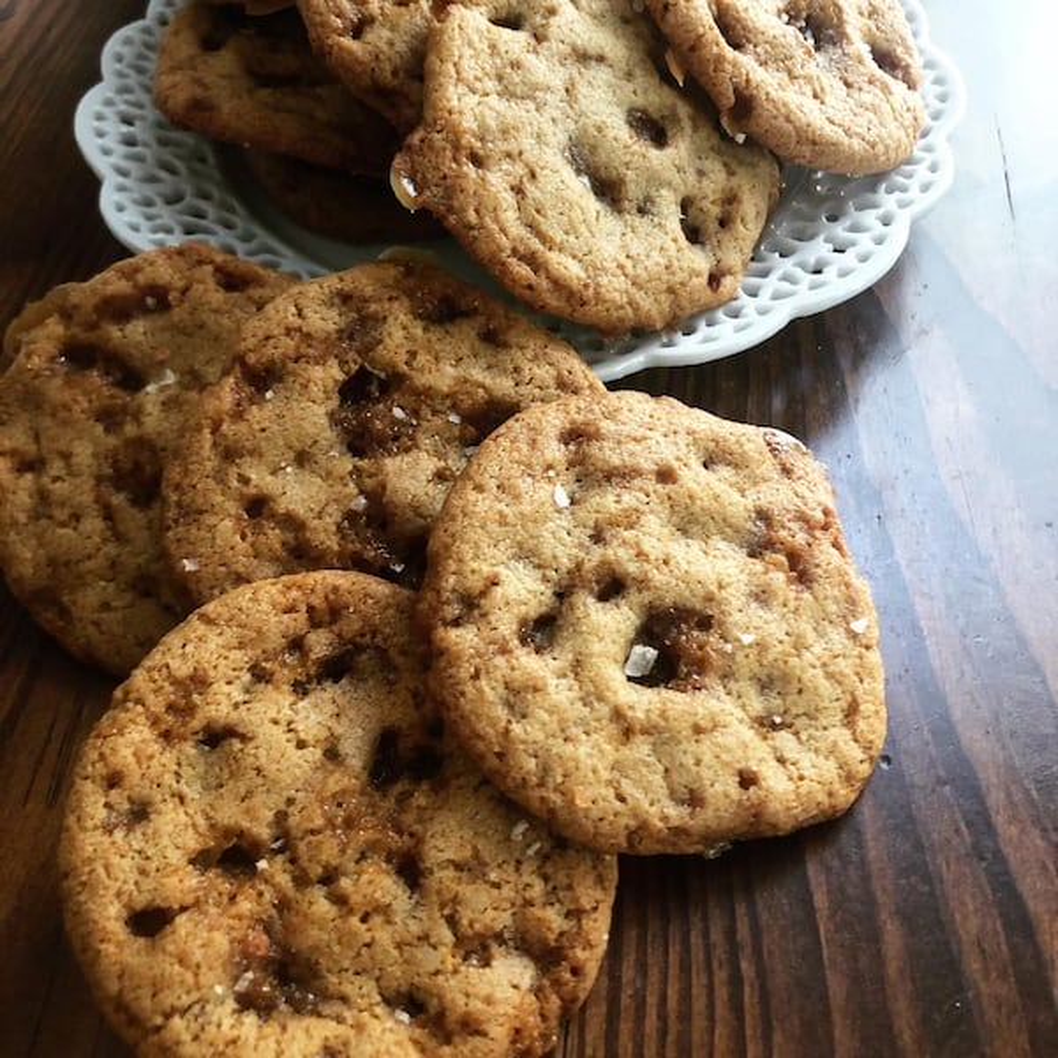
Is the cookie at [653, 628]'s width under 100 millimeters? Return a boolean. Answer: true
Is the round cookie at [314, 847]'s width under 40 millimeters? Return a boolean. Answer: false
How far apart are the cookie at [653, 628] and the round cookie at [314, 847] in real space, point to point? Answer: roughly 62 millimeters
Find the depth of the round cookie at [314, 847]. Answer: Roughly 284 millimeters from the viewpoint.
